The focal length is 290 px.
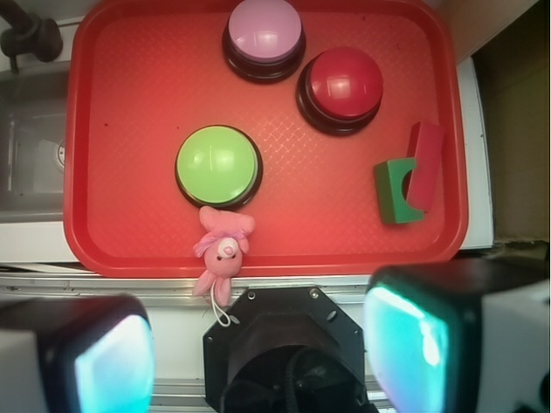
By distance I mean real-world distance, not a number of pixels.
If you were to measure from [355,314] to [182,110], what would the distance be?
10.79 inches

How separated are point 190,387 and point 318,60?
34.7 cm

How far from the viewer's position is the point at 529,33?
0.238 m

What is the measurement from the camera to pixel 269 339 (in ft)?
0.711

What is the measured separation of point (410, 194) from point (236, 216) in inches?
6.82

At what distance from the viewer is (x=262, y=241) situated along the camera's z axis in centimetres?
29.0

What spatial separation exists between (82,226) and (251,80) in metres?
0.231

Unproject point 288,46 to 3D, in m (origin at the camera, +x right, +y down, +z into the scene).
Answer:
(0.026, -0.157, 0.266)

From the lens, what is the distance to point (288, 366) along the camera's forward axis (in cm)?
19.1

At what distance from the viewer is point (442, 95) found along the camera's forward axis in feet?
0.964

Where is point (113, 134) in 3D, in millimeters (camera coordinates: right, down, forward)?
(-155, -79, 290)

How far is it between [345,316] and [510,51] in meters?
0.328

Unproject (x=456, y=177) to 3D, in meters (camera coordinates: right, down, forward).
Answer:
(0.202, -0.034, 0.285)

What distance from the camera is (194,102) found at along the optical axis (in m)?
0.293

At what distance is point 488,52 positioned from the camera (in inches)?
11.54

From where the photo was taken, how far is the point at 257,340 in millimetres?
224

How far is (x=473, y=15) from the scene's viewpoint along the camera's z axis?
0.811 feet

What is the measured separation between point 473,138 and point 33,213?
490 millimetres
